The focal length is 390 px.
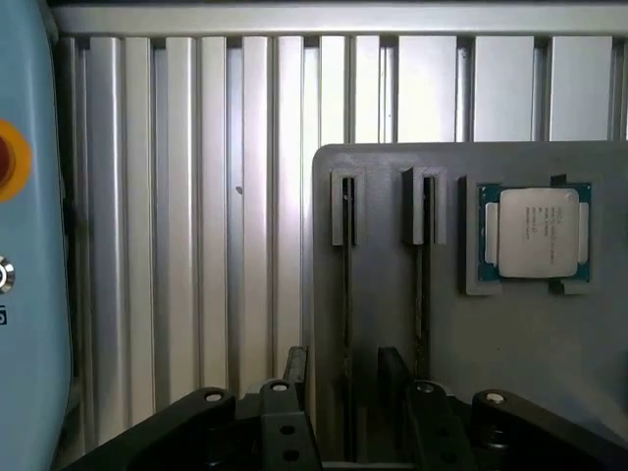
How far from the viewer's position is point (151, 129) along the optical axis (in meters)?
0.205

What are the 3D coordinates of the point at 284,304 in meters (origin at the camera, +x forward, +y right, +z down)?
(0.208, -0.016, 0.035)

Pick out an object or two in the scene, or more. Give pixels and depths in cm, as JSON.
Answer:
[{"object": "holder", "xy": [530, 353], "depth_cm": 19.7}, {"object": "ram", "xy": [345, 285], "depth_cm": 19.6}, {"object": "processor chip", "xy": [536, 232], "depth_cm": 18.0}]

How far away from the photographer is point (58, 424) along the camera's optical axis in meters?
0.176

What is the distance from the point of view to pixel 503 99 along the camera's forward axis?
199 millimetres

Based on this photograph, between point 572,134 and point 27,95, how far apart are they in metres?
0.258

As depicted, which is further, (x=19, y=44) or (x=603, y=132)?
(x=603, y=132)

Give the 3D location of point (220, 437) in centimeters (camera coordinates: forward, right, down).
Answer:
(9.3, -2.3, 4.8)

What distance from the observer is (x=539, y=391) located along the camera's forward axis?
7.77 inches

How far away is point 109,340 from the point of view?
0.209 meters

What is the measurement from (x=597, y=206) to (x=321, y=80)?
0.488ft

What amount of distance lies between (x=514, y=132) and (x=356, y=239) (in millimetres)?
104

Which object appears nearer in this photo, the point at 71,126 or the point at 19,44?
the point at 19,44

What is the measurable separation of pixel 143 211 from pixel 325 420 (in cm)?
14.6

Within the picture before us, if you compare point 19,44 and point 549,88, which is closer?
point 19,44

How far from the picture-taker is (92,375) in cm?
21.0

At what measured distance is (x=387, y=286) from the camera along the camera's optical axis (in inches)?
7.73

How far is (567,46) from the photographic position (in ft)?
0.647
